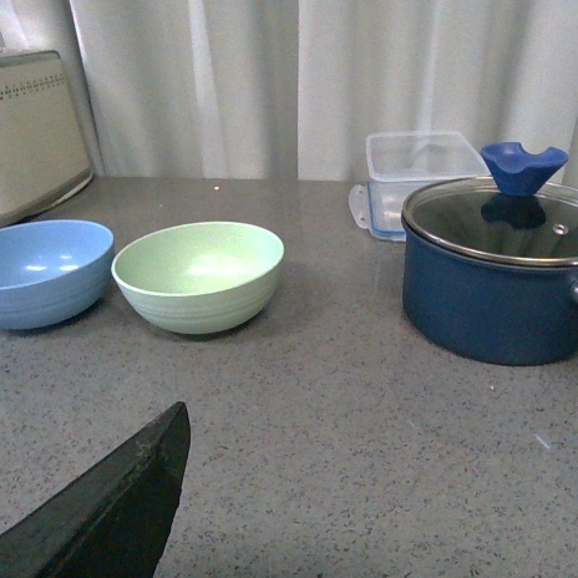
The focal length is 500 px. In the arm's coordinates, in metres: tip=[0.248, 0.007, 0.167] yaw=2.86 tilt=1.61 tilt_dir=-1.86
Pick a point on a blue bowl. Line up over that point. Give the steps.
Blue bowl: at (16, 293)
Where the gripper would land: below the picture
Offset right in the picture ≈ -0.244 m
Offset up in the picture ≈ 0.236 m
Picture right, in the arm's axes = (cos(yaw), sin(yaw)) = (cos(2.86), sin(2.86)) = (-0.961, 0.278)
Picture up, in the arm's axes = (-sin(yaw), cos(yaw)) = (-0.278, -0.961)
Move = offset right × picture right + offset up × picture up = -0.244 × (-0.961, 0.278) + 0.236 × (-0.278, -0.961) = (0.169, -0.295) m
Target = tip + move = (0.248, 0.007) + (0.169, -0.295) = (0.417, -0.288) m
Distance to move = √(0.169² + (-0.295)²) = 0.340 m
Lined up before moving (within 0.02 m)? 0.340 ≥ 0.02, so no
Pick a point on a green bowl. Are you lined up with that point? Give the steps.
Green bowl: at (199, 277)
Where the gripper would land: below the picture
Offset right in the picture ≈ -0.140 m
Offset up in the picture ≈ 0.325 m
Picture right, in the arm's axes = (cos(yaw), sin(yaw)) = (cos(2.86), sin(2.86)) = (-0.961, 0.278)
Picture up, in the arm's axes = (-sin(yaw), cos(yaw)) = (-0.278, -0.961)
Move = offset right × picture right + offset up × picture up = -0.140 × (-0.961, 0.278) + 0.325 × (-0.278, -0.961) = (0.044, -0.351) m
Target = tip + move = (0.248, 0.007) + (0.044, -0.351) = (0.292, -0.344) m
Distance to move = √(0.044² + (-0.351)²) = 0.354 m
Lined up (within 0.02 m)? 0.354 ≥ 0.02, so no
